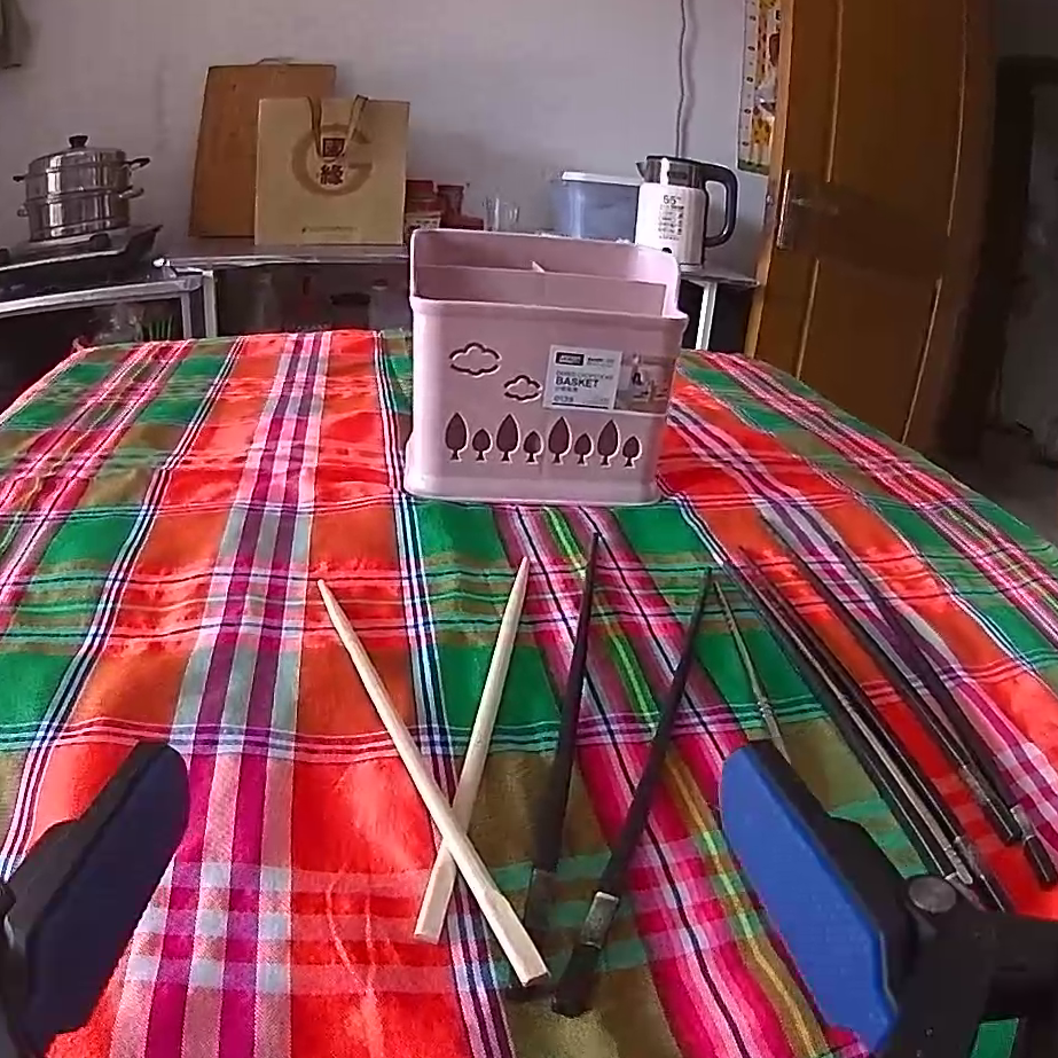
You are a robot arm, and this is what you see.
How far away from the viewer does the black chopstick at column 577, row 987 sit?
The depth is 153 millimeters.
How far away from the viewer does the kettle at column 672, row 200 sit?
The depth is 1241 millimeters.
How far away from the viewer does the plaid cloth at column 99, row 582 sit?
The depth is 294 millimeters.
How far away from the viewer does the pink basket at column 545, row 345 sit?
The depth is 352 millimeters.
